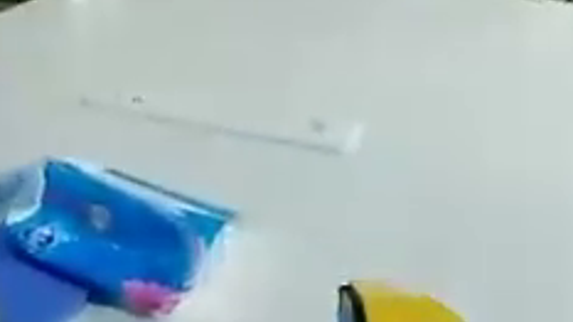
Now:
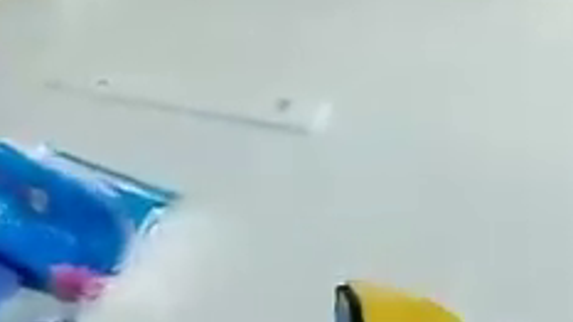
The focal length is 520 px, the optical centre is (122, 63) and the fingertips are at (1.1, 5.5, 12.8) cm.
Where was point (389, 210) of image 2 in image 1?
[423, 226]
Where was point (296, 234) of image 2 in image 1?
[345, 250]
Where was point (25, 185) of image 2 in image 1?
[86, 203]
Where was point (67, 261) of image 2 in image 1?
[137, 278]
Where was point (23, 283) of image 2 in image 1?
[90, 300]
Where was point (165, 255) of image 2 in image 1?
[226, 272]
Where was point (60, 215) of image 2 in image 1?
[123, 232]
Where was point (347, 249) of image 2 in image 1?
[391, 262]
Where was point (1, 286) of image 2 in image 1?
[68, 303]
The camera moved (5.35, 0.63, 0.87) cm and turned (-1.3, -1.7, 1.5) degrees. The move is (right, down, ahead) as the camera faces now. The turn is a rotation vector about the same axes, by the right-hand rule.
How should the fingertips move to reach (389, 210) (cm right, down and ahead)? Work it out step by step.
Same point in image 1: (423, 226)
Lens distortion: too large to triangulate
Depth ~ 29.7 cm
Right of the camera ~ 17.4 cm
Down from the camera ~ 9.5 cm
Offset = (right, down, depth) - fingertips = (17.4, 9.5, 29.7) - (1.1, 5.5, 12.8) = (16.3, 4.0, 16.9) cm
Between the fingers? no
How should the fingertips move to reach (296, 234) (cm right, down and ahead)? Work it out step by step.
Same point in image 1: (345, 250)
Lens distortion: too large to triangulate
Depth ~ 29.8 cm
Right of the camera ~ 10.8 cm
Down from the camera ~ 10.6 cm
Offset = (right, down, depth) - fingertips = (10.8, 10.6, 29.8) - (1.1, 5.5, 12.8) = (9.7, 5.1, 17.0) cm
Between the fingers? no
